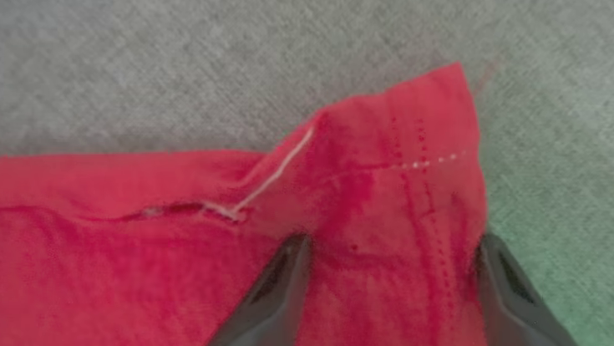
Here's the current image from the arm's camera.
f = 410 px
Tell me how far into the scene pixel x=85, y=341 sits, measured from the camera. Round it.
11 centimetres
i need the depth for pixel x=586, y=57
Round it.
10 centimetres
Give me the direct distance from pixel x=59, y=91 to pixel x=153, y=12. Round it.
3 centimetres
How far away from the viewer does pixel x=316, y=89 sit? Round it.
11 centimetres
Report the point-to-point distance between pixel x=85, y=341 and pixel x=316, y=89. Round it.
9 centimetres
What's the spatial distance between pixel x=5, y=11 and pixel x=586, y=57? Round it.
15 centimetres
